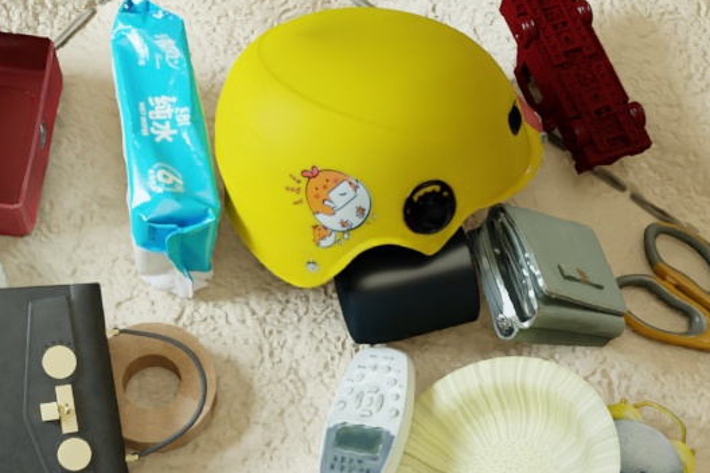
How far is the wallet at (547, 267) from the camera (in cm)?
92.3
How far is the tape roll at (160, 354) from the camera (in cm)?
90.9
